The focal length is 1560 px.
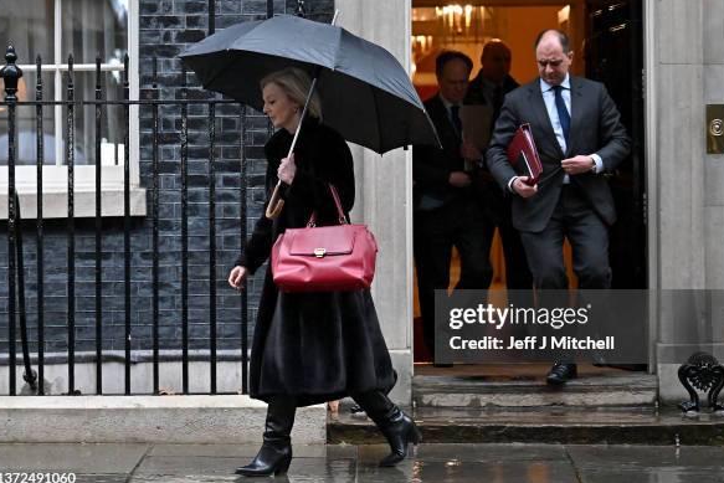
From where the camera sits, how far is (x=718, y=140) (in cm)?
892

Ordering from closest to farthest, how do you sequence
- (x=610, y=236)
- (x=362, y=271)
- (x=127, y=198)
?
1. (x=362, y=271)
2. (x=127, y=198)
3. (x=610, y=236)

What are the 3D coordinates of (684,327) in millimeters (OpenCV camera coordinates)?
(1845, 490, 8932)

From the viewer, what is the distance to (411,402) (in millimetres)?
8835

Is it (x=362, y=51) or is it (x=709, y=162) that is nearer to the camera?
(x=362, y=51)

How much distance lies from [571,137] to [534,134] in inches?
8.4

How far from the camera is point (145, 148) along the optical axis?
29.7 feet

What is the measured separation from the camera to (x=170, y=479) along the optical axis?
7.30 m

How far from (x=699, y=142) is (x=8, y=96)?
3848mm

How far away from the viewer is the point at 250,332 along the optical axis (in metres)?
8.97

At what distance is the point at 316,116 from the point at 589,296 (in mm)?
2534

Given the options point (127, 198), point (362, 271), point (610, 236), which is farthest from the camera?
point (610, 236)

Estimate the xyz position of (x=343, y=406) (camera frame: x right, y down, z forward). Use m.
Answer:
(-0.10, 0.92, 8.73)

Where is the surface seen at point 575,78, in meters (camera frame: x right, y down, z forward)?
(1.23, -0.94, 9.02)

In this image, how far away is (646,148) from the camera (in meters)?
9.11

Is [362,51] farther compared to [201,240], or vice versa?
[201,240]

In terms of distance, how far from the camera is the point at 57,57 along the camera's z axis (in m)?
9.35

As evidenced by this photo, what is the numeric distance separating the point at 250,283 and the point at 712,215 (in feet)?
8.79

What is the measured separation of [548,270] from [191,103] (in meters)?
2.21

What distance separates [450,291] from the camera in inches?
402

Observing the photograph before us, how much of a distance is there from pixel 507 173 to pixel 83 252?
97.7 inches

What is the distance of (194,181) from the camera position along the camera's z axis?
8964 millimetres
